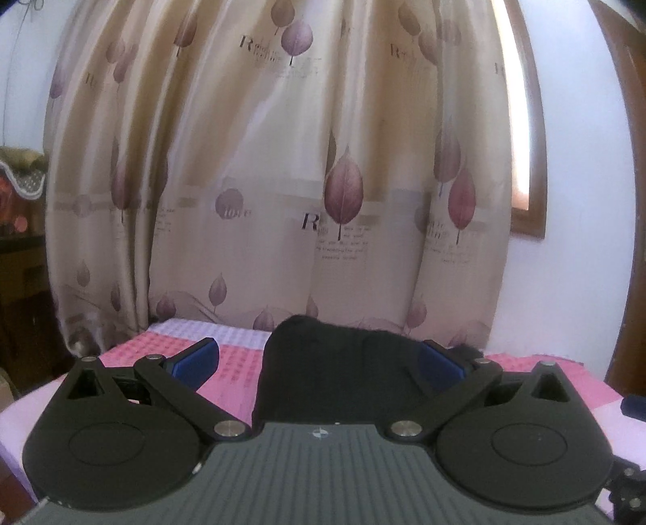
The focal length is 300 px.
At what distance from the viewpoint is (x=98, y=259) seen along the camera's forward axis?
2.327 ft

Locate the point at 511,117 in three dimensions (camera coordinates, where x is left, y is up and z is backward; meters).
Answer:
(-0.519, 0.400, -0.612)

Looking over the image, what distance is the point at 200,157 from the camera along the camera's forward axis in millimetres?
647

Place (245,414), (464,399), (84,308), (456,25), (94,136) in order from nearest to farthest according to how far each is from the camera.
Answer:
(464,399), (245,414), (456,25), (94,136), (84,308)

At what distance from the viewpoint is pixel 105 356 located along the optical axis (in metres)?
0.464

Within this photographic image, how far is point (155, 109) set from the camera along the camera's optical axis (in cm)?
60.2

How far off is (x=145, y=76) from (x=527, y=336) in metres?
1.272

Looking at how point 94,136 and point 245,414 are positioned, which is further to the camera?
point 94,136

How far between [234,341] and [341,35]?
2.556 feet

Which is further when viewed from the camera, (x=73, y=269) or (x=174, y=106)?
(x=73, y=269)

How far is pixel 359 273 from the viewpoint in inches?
26.46

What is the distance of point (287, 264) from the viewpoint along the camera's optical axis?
0.708 m

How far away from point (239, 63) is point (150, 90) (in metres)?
0.248

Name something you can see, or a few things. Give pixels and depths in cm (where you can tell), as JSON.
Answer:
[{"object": "black garment", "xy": [334, 371]}, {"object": "pink checked bed cover", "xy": [238, 363], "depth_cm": 56.2}]

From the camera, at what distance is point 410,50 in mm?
578

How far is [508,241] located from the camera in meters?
0.655

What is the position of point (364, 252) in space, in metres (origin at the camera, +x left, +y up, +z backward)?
(-0.102, 0.032, -0.658)

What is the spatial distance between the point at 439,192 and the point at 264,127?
42.7 centimetres
